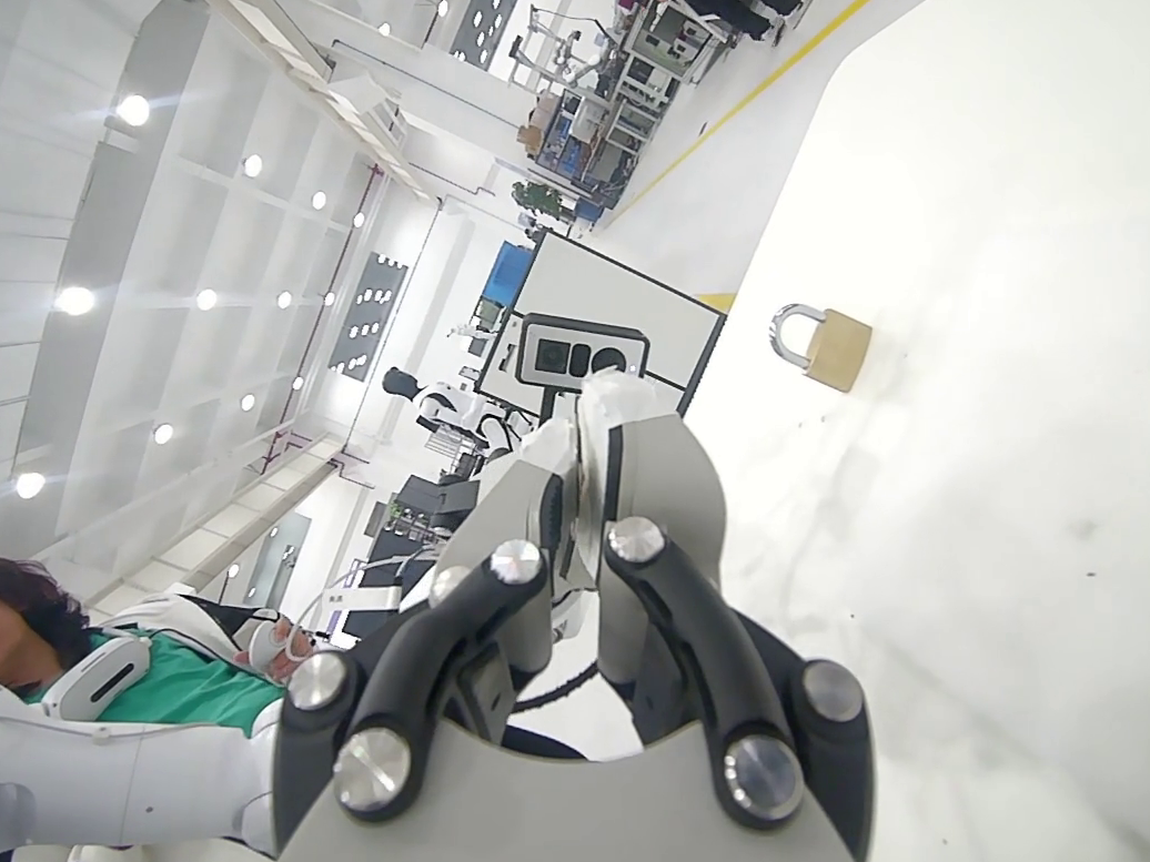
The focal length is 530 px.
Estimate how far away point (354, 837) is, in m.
0.05
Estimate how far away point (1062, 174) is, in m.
0.24
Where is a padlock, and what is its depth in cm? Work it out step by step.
Pixel: (837, 350)
Edges: (804, 371), (832, 310)
Size in the image = √((832 - 804)² + (371 - 310)²) = 67 px
True size ≈ 4.3 cm
Distance = focal length · true size / size in the image = 530 · 4.3 / 67 = 34.0 cm
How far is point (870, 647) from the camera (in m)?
0.25
